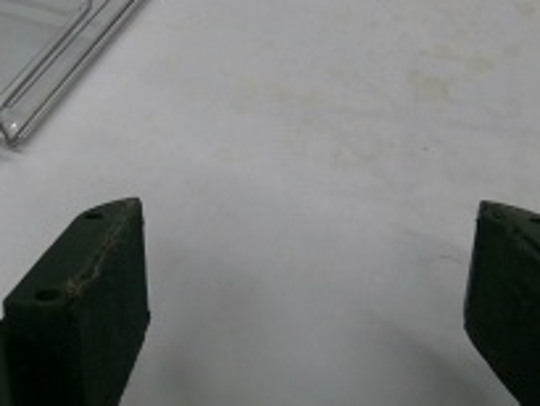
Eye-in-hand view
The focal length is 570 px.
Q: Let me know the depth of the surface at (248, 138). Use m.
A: approx. 0.150 meters
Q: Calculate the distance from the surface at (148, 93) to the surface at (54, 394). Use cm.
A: approx. 10.5 centimeters
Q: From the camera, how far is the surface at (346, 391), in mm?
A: approx. 112 millimeters
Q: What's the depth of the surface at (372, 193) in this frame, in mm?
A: approx. 140 millimeters
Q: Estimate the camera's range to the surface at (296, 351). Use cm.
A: approx. 11.6 centimeters
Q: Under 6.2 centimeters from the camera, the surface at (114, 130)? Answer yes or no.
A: no
